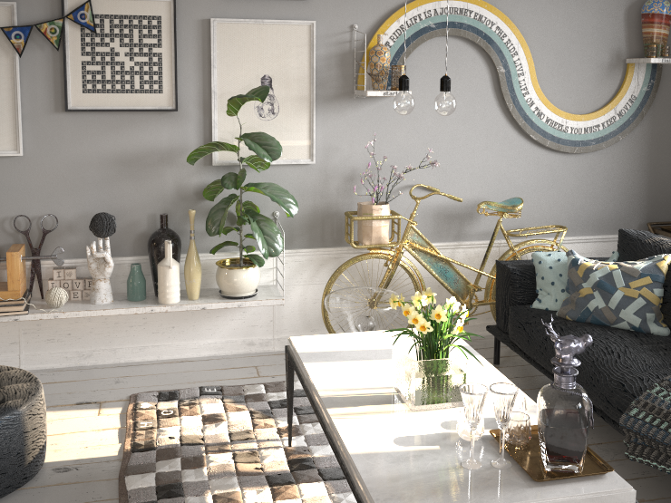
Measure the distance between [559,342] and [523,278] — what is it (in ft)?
6.85

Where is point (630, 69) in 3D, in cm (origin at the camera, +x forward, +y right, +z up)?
(485, 183, 113)

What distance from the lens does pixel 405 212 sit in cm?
476

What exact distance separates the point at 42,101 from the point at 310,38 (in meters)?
1.47

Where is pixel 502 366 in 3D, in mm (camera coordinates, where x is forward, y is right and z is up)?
(4503, 928, -634)

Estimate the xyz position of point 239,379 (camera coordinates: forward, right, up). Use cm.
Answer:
(433, -50, -67)

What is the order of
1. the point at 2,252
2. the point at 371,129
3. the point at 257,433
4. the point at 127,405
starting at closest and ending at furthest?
the point at 257,433 < the point at 127,405 < the point at 2,252 < the point at 371,129

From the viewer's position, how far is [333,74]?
4.49 meters

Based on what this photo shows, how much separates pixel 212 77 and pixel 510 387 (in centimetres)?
267

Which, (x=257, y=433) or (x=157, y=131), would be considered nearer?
(x=257, y=433)

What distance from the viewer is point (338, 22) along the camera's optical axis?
4428mm

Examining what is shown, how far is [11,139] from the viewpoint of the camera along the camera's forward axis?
13.7ft

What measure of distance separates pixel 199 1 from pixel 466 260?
2.18m

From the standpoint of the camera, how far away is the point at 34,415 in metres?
3.23

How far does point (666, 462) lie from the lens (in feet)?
9.31

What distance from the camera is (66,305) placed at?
426 centimetres

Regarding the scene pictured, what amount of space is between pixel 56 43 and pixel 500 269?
104 inches

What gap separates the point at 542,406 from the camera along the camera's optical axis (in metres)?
2.26

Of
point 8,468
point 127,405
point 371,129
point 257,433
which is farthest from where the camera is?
point 371,129

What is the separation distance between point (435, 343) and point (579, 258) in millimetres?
1621

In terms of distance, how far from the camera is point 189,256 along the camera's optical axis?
4301mm
